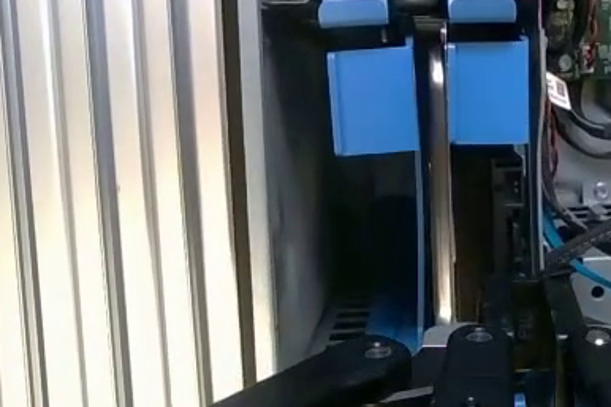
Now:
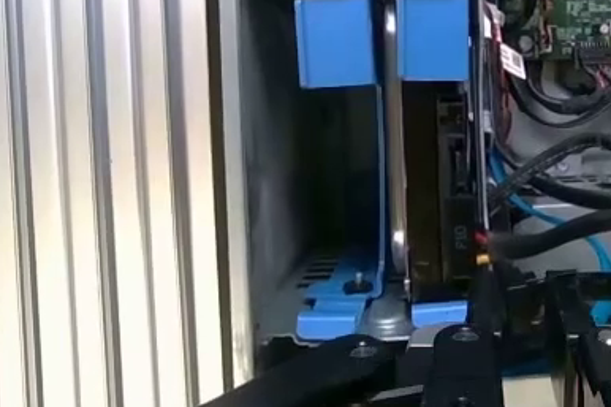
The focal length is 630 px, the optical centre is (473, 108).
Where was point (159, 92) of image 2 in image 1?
[167, 114]
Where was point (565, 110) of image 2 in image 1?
[608, 135]
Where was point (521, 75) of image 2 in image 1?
[566, 104]
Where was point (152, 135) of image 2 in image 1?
[161, 160]
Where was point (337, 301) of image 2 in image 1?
hidden
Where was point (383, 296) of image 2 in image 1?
hidden
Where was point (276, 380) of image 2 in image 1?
on the gripper
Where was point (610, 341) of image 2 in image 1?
on the gripper
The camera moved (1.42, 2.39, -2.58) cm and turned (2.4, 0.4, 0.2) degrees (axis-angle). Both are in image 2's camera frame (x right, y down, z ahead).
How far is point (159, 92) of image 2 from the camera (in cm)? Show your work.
Match in image 1: (167, 114)
Lens distortion: small
Corrected for the turn = (167, 114) rotated by (-2.4, -0.4, -0.2) degrees = (161, 142)
Disparity in y = 142 - 92 = 50 px
Pixels from centre = 142 - 108 = 34 px
Depth = (focal length * move down - pixels from centre * move ahead) / disparity = (630 * 2.39 - 34 * (-2.58)) / 50 = (1505.7 - (-87.72)) / 50 = 1593.42 / 50 = 31.9 cm
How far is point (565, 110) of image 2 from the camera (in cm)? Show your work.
Match in image 1: (608, 135)
Lens distortion: small
Corrected for the turn = (608, 135) rotated by (-2.4, -0.4, -0.2) degrees = (604, 161)
Disparity in y = 161 - 110 = 51 px
Pixels from centre = 161 - 108 = 53 px
Depth = (focal length * move down - pixels from centre * move ahead) / disparity = (630 * 2.39 - 53 * (-2.58)) / 51 = (1505.7 - (-136.74)) / 51 = 1642.44 / 51 = 32.2 cm
